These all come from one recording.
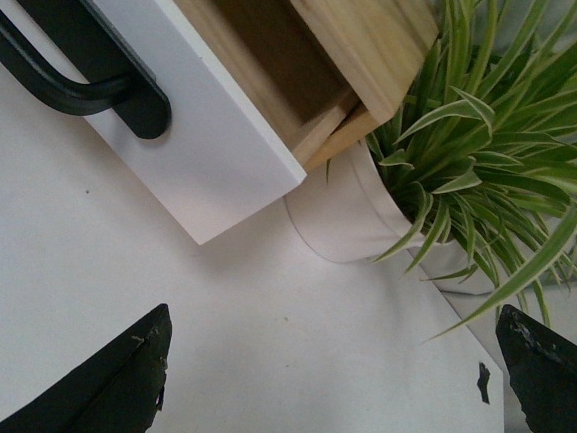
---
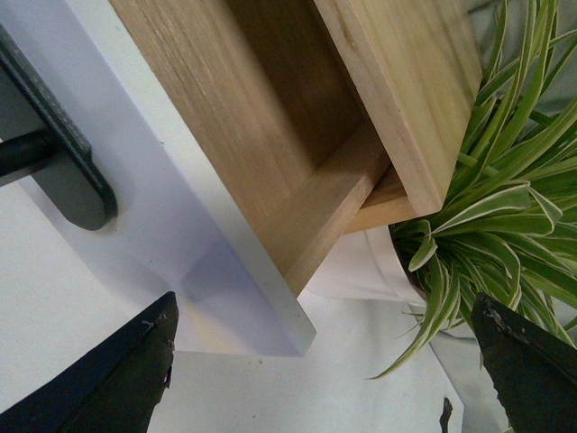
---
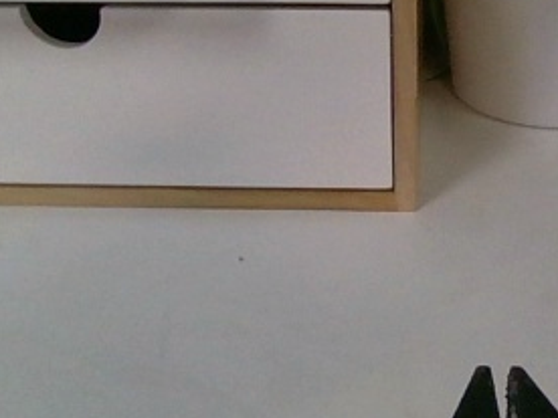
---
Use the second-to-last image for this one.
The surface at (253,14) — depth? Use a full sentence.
The estimated depth of the surface at (253,14) from the camera is 8.5 inches.

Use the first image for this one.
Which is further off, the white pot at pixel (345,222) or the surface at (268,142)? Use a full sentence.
As for the white pot at pixel (345,222) and the surface at (268,142), the farther away is the white pot at pixel (345,222).

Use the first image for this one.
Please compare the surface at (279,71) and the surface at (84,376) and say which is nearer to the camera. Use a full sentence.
Of the surface at (279,71) and the surface at (84,376), the lower depth value goes to the surface at (84,376).

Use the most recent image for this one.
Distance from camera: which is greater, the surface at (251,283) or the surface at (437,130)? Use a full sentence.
From the camera's viewpoint, the farther of the surface at (251,283) and the surface at (437,130) is the surface at (437,130).

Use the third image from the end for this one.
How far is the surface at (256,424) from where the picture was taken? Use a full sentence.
From where the picture was taken, the surface at (256,424) is about 12.9 inches away.

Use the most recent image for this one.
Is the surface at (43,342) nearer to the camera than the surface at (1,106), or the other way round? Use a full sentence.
Comparing how far the surface at (1,106) and the surface at (43,342) are from the camera, the nearer is the surface at (43,342).

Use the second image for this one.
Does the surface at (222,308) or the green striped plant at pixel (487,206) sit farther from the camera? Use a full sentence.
Comparing how far the surface at (222,308) and the green striped plant at pixel (487,206) are from the camera, the farther is the green striped plant at pixel (487,206).

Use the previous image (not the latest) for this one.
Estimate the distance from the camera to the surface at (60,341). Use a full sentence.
Looking through the camera, the surface at (60,341) is about 8.5 inches away.

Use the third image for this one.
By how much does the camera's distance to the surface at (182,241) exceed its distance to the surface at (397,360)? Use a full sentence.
Subtracting the depth of the surface at (397,360) from that of the surface at (182,241) gives 3.6 inches.

